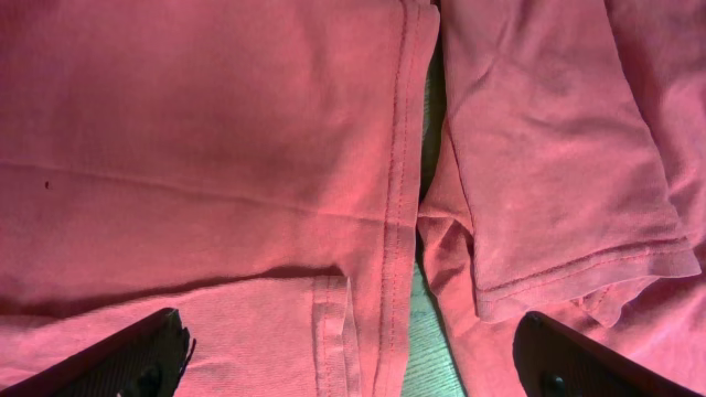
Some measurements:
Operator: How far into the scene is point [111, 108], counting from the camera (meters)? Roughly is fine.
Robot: It's 0.16m away.
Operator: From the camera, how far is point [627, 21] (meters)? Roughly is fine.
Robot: Looks like 0.17m.
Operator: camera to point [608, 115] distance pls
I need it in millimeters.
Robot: Its depth is about 173mm.
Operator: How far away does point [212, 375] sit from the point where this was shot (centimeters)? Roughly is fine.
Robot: 17cm from the camera.
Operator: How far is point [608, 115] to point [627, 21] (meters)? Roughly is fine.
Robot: approx 0.04m
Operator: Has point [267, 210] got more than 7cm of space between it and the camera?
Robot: Yes.
